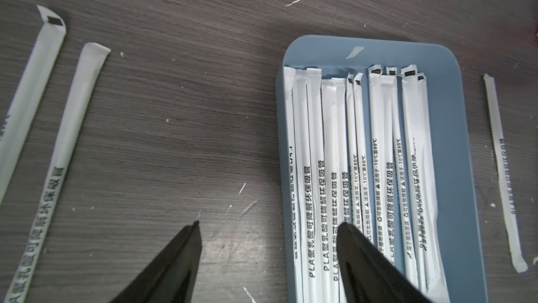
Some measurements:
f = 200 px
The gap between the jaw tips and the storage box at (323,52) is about 5.8 inches.
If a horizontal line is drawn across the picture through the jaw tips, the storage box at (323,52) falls above it.
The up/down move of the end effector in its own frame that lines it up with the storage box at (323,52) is 2.4 inches up.
